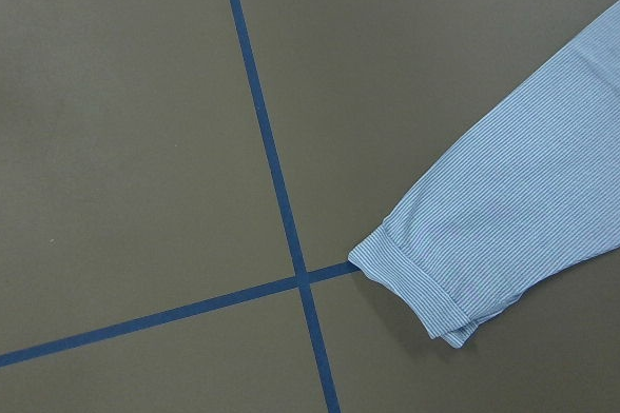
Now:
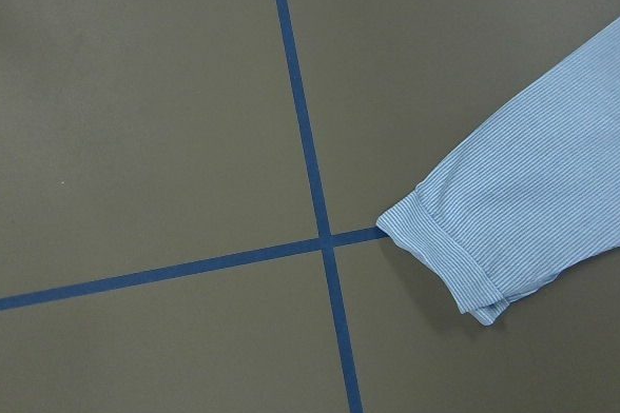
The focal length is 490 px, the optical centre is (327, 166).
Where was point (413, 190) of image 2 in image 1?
[381, 224]
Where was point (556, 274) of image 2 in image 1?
[519, 294]
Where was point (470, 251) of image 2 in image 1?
[437, 278]
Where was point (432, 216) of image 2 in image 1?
[400, 247]
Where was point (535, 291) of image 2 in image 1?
[500, 312]
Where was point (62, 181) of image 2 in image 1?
[52, 239]
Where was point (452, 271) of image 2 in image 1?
[420, 299]
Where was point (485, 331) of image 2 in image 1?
[457, 353]
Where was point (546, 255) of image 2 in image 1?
[508, 277]
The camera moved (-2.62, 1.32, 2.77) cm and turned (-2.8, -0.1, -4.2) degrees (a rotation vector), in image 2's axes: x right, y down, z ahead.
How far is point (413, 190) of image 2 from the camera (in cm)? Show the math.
Same point in image 1: (381, 224)
Lens distortion: small
With the camera's turn undone = (381, 224) rotated by (2.8, 0.1, 4.2) degrees = (378, 204)
Shift in x = 378 − 413 = -35 px
Pixels from centre = 378 − 327 = 51 px
Depth = (focal length × move right − pixels from centre × move ahead) ÷ shift = (490 × (-2.62) − 51 × 2.77) ÷ (-35) = (-1283.8 − 141.27) ÷ (-35) = -1425.07 ÷ (-35) = 40.7 cm
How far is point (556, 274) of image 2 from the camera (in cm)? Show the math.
Same point in image 1: (519, 294)
Lens distortion: small
With the camera's turn undone = (519, 294) rotated by (2.8, 0.1, 4.2) degrees = (509, 282)
Shift in x = 509 − 556 = -47 px
Pixels from centre = 509 − 327 = 182 px
Depth = (focal length × move right − pixels from centre × move ahead) ÷ shift = (490 × (-2.62) − 182 × 2.77) ÷ (-47) = (-1283.8 − 504.14) ÷ (-47) = -1787.94 ÷ (-47) = 38.0 cm
